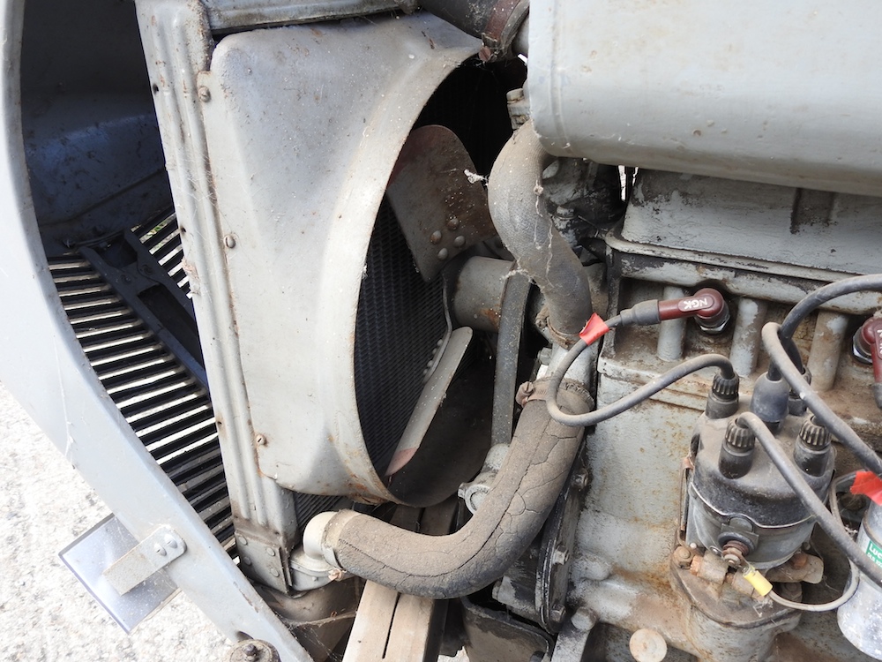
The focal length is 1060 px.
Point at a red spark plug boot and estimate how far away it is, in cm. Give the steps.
Location: (698, 310)
Edge pixels: (659, 306), (728, 312)
Size in pixels = √((728 − 659)² + (312 − 306)²) = 69 px
Actual size ≈ 4.0 cm
Distance from the camera = focal length × actual size ÷ size in pixels = 1060 × 4.0 ÷ 69 = 61.4 cm
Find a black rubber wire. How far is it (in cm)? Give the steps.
Location: (635, 394)
Edge pixels: (545, 401), (730, 364)
Size in pixels = √((730 − 545)² + (401 − 364)²) = 189 px
Actual size ≈ 10.5 cm
Distance from the camera = focal length × actual size ÷ size in pixels = 1060 × 10.5 ÷ 189 = 58.9 cm
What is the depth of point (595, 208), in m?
0.666
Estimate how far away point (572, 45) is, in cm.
53.5
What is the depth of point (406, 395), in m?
0.791
